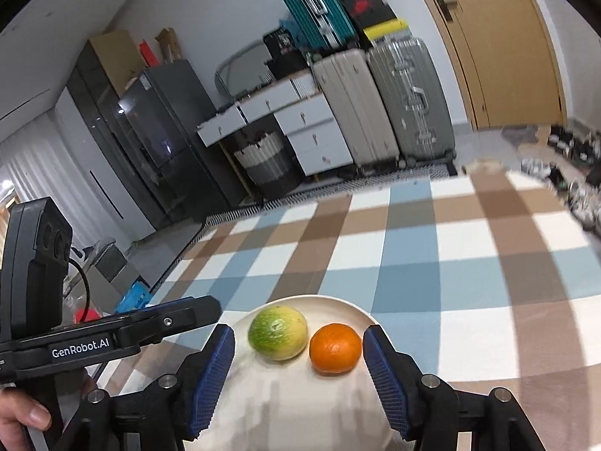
Compare the depth of the plate and the green fruit; which is closer to the camera? plate
Do you know how wide the green fruit is, in mm? 54
